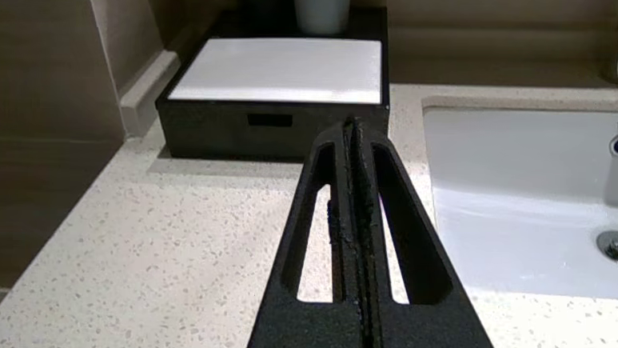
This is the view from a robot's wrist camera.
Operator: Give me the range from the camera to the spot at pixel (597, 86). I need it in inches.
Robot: Its depth is about 24.2 in.
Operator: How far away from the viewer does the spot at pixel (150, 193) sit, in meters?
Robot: That's 0.471 m.
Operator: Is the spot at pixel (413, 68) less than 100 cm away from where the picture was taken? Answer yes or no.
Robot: Yes
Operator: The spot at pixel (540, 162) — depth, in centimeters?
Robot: The depth is 63.1 cm.
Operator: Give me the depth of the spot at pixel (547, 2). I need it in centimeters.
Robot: The camera is 63.9 cm from the spot at pixel (547, 2).
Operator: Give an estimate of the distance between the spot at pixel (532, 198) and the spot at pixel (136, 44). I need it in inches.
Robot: Just about 19.8 in.
